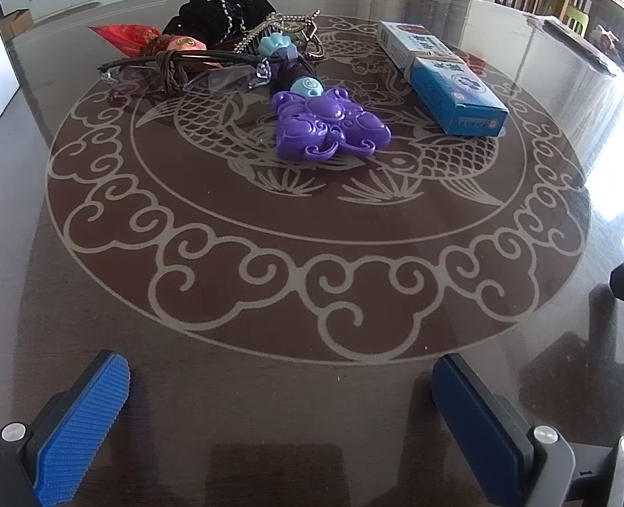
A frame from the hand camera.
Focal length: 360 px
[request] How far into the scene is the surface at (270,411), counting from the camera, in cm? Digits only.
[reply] 9.8
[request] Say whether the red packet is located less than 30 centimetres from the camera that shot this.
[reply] Yep.
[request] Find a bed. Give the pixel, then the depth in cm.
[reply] Not visible.
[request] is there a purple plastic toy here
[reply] Yep.
